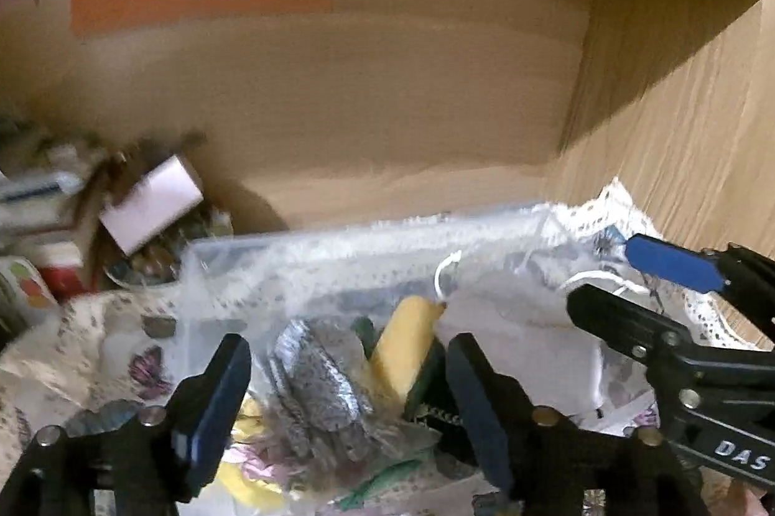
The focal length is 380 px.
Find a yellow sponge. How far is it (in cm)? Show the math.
Pixel: (406, 340)
Edges: (377, 341), (423, 361)
Apparent size = √((423 - 377)² + (361 - 341)²) = 50 px
True size ≈ 2.5 cm
Distance from the camera = focal length · true size / apparent size = 380 · 2.5 / 50 = 19.0 cm
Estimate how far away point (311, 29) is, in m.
0.271
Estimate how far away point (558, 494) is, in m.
0.050
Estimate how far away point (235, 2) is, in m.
0.237
